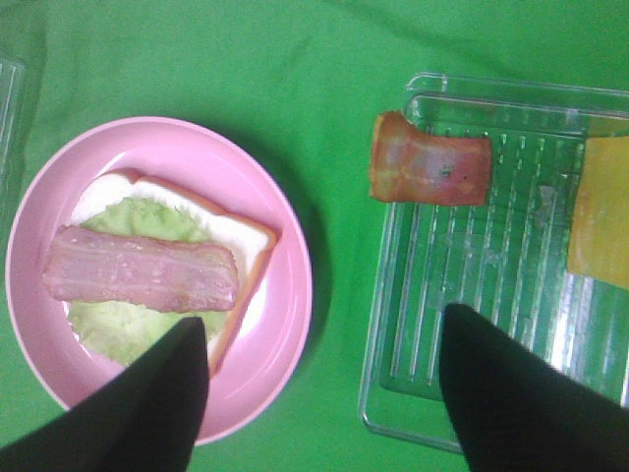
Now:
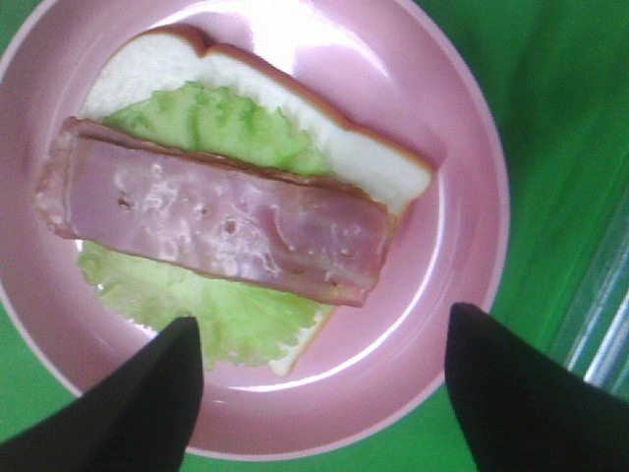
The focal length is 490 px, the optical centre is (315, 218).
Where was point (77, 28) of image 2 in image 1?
[66, 176]
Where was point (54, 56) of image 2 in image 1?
[54, 193]
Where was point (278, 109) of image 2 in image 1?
[175, 207]
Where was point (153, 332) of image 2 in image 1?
[118, 365]
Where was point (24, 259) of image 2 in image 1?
[34, 319]
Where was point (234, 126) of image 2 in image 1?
[151, 220]
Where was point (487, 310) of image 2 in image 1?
[309, 314]
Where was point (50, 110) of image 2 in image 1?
[52, 225]
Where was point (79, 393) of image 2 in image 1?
[67, 407]
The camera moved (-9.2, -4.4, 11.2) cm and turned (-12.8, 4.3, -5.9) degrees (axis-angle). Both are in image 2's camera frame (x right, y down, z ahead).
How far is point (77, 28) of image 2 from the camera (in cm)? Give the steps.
Same point in image 1: (66, 176)
Lens distortion: small
Without the rotation = (66, 176) rotated by (12.8, -4.3, 5.9) degrees = (15, 27)
Shift in x = 15 - 77 = -62 px
Pixels from centre = 15 - 315 = -300 px
Depth = (focal length * move right - pixels from centre * move ahead) / shift = (490 * (-9.2) - (-300) * 11.2) / (-62) = (-4508 - (-3360)) / (-62) = -1148 / (-62) = 18.5 cm
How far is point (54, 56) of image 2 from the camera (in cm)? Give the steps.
Same point in image 1: (54, 193)
Lens distortion: small
Without the rotation = (54, 193) rotated by (12.8, -4.3, 5.9) degrees = (2, 45)
Shift in x = 2 - 54 = -52 px
Pixels from centre = 2 - 315 = -313 px
Depth = (focal length * move right - pixels from centre * move ahead) / shift = (490 * (-9.2) - (-313) * 11.2) / (-52) = (-4508 - (-3505.6)) / (-52) = -1002.4 / (-52) = 19.3 cm
